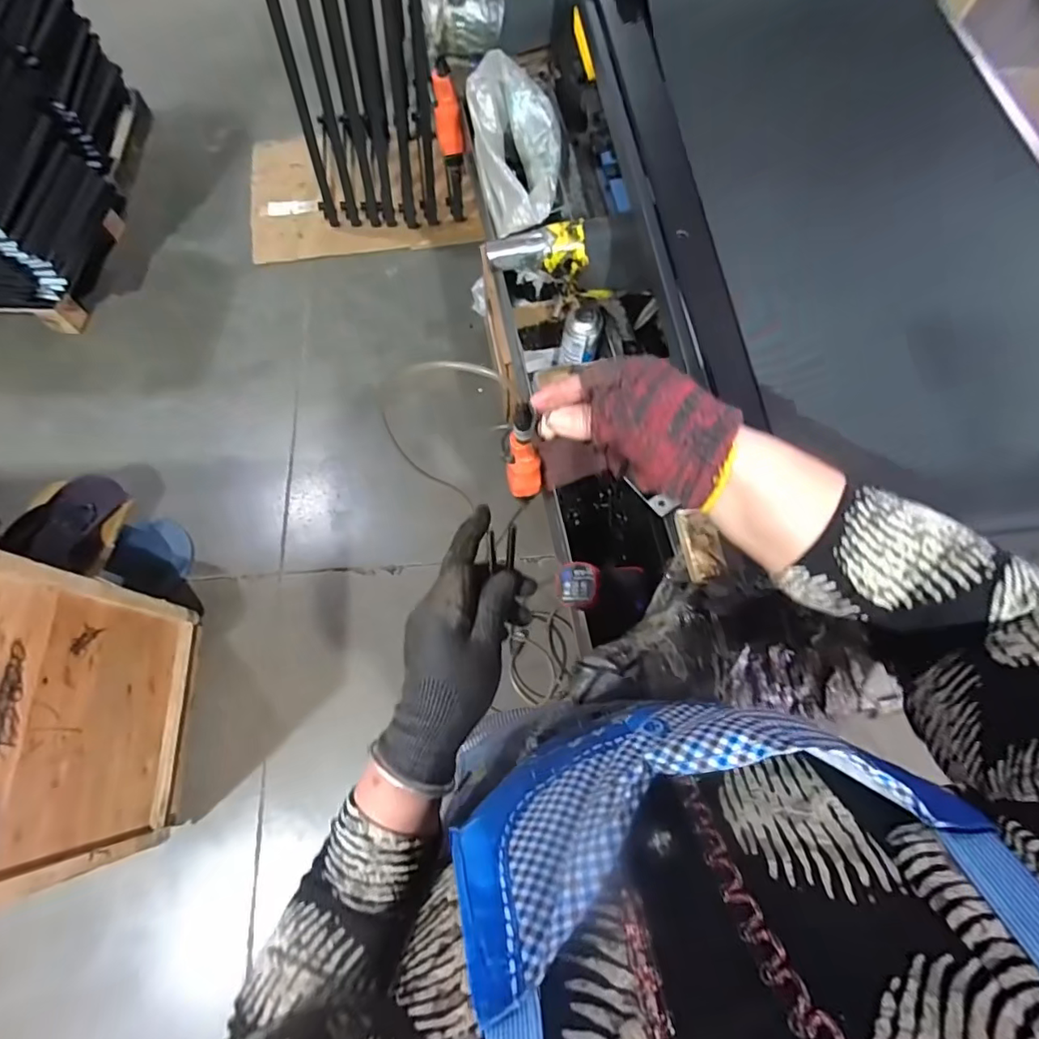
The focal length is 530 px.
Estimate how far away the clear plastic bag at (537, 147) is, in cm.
86.7
